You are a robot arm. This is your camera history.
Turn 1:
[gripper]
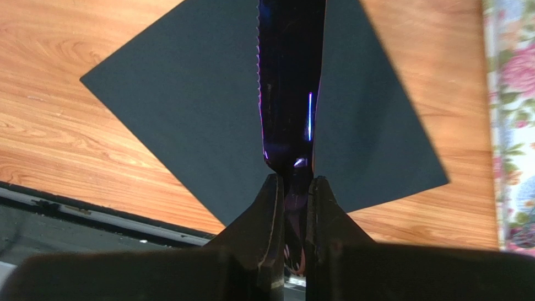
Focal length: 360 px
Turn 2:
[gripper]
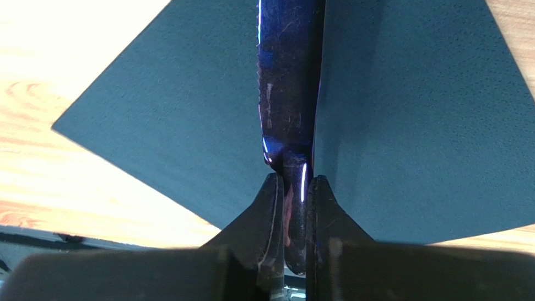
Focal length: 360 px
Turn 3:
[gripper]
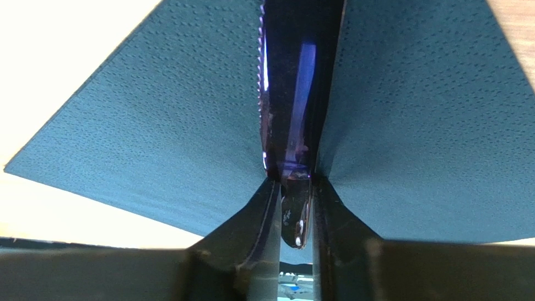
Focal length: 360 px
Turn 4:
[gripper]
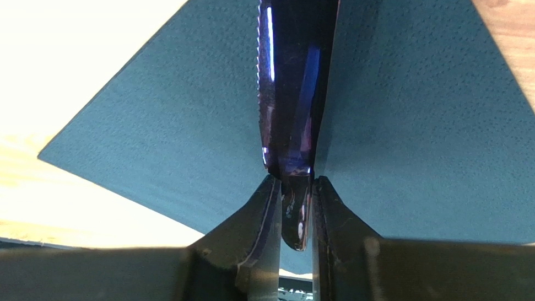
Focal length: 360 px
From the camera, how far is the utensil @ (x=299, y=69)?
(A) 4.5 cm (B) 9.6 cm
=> B
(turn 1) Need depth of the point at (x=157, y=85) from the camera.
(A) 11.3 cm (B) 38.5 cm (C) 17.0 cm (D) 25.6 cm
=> D
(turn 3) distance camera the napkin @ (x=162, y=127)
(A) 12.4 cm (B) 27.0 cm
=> A
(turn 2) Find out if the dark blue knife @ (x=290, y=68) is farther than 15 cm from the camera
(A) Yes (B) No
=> B
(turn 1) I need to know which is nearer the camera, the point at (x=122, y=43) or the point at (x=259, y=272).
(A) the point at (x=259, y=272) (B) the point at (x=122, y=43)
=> A
